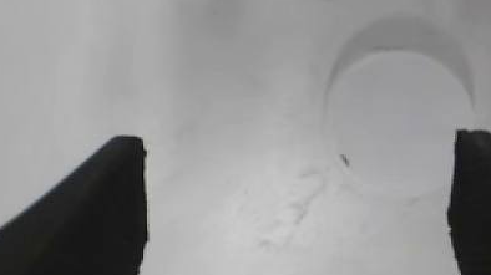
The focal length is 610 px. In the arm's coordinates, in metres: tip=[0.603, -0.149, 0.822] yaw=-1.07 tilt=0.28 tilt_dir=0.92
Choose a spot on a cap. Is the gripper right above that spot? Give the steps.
Cap: pixel (398, 103)
Where the gripper would land: (313, 129)
Gap right in the image ≈ 0.021 m
Gap up in the image ≈ 0.008 m
Image right, in the arm's axes = (cos(yaw), sin(yaw)) = (cos(-1.07), sin(-1.07)) = (0.480, -0.877)
Image up, in the arm's axes = (-sin(yaw), cos(yaw)) = (0.877, 0.480)
Move = gap right · image right + gap up · image up = 0.021 · (0.480, -0.877) + 0.008 · (0.877, 0.480) = (0.017, -0.015) m
Goal = tip + move = (0.603, -0.149) + (0.017, -0.015) = (0.620, -0.164) m
Distance to move = √(0.017² + (-0.015)²) = 0.023 m
Lined up (within 0.02 m)? 0.023 ≥ 0.02, so no
